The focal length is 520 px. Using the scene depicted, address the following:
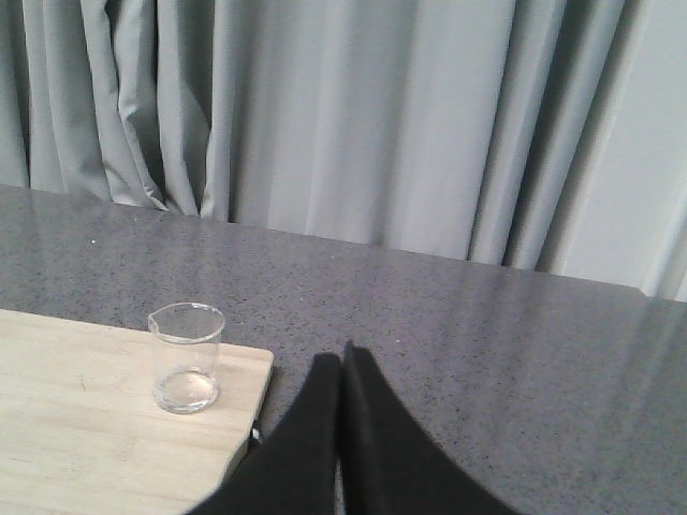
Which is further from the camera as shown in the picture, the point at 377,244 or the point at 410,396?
the point at 377,244

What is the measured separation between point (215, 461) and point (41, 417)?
0.118 metres

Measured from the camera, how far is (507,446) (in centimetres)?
40.4

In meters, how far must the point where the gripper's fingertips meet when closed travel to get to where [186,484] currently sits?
0.239

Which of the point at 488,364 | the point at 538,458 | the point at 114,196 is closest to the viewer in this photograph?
the point at 538,458

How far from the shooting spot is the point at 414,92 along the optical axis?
69.2 centimetres

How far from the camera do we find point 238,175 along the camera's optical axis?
29.45 inches

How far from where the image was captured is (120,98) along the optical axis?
675 millimetres

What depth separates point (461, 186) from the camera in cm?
70.7

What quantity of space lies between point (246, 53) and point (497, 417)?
0.526 m

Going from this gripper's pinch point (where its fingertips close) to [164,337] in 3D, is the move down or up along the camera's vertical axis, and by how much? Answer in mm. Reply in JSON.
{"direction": "down", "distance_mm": 28}

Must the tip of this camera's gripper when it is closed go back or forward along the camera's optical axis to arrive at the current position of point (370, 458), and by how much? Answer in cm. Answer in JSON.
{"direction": "back", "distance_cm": 4.3}

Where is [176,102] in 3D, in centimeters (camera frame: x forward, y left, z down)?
(67.7, 21.9, -18.4)

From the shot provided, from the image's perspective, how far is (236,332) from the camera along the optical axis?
49.6 cm

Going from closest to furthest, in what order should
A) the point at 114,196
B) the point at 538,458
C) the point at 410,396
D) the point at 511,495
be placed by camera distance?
the point at 511,495, the point at 538,458, the point at 410,396, the point at 114,196

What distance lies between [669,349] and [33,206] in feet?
2.609

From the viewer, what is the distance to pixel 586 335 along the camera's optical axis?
1.930 feet

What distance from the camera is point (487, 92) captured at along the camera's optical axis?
65.6 cm

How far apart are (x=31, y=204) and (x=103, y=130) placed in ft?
0.448

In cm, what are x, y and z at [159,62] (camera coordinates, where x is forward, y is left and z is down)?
(66.6, 23.6, -23.1)

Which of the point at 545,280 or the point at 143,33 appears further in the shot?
the point at 545,280

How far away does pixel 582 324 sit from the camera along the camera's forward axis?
0.612 m

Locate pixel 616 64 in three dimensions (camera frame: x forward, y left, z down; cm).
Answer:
(65.5, -33.3, -22.4)

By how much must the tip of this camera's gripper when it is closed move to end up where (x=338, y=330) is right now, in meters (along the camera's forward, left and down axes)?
(0.405, 0.009, 0.053)

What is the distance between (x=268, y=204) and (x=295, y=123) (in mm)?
126

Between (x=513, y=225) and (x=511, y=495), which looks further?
(x=513, y=225)

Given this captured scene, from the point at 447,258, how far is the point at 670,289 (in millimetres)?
302
